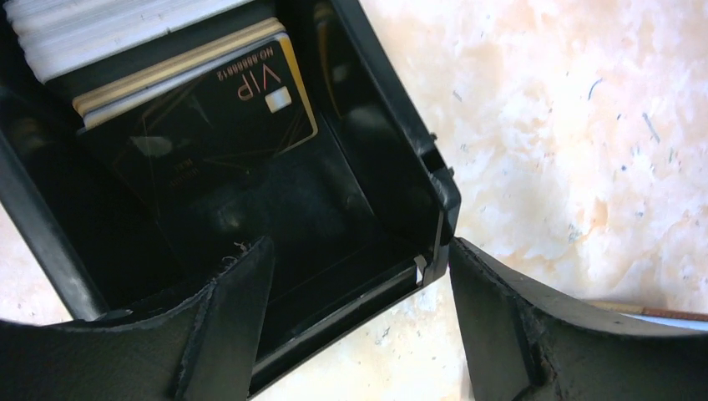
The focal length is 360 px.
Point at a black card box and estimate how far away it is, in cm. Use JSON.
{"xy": [350, 202], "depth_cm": 19.7}
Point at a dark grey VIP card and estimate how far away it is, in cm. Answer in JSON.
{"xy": [190, 141], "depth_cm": 15.7}
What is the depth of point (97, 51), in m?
0.122
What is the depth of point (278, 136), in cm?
17.9
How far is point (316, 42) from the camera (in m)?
0.146
